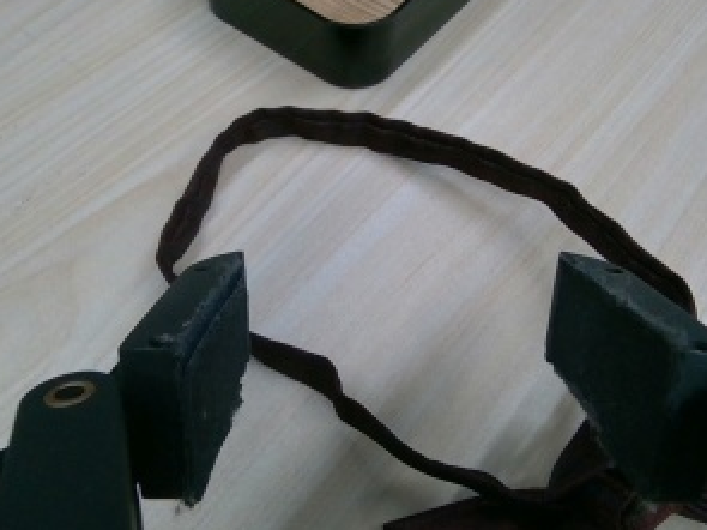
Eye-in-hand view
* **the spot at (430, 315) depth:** 16.3 cm.
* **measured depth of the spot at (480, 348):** 15.8 cm.
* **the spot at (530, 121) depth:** 19.8 cm.
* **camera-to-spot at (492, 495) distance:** 13.5 cm.
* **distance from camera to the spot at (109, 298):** 16.5 cm.
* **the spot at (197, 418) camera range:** 7.5 cm.
